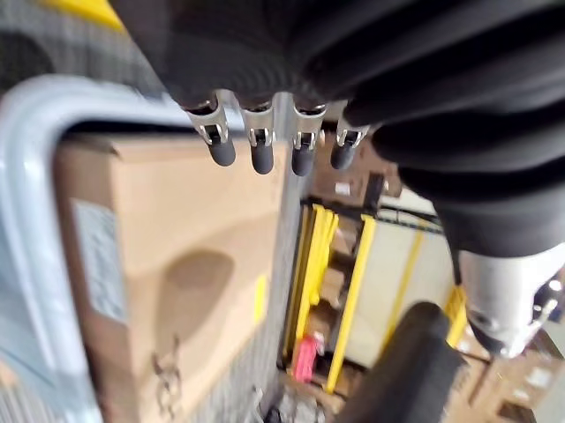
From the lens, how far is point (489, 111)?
7.4cm

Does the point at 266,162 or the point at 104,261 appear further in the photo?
the point at 104,261

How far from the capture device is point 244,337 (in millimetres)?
537

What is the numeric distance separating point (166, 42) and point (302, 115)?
59 mm

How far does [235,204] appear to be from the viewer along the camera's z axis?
37.4cm

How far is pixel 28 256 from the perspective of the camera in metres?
0.235

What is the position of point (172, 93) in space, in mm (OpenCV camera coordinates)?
(-41, -47, 97)

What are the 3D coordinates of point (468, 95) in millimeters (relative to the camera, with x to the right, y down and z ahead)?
(37, -28, 57)

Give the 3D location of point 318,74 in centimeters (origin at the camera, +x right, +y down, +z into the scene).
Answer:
(0.7, -3.9, 6.9)

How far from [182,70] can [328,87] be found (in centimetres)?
4.6

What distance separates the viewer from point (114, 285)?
0.829 feet

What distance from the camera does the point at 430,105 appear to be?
0.199 ft

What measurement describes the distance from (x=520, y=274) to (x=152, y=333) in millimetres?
322

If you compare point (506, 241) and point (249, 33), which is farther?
point (506, 241)

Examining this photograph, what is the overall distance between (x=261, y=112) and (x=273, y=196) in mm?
361

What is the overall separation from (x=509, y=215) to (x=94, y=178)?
26.9 cm

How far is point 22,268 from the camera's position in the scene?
0.236 metres

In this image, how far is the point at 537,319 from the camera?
239mm

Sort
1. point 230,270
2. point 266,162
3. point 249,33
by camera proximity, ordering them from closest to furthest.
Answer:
1. point 249,33
2. point 266,162
3. point 230,270

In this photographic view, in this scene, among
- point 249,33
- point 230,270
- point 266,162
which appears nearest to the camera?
point 249,33

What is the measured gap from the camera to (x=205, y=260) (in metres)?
0.342

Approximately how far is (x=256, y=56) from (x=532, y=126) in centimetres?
7.2

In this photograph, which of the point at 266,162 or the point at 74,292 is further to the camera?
the point at 74,292
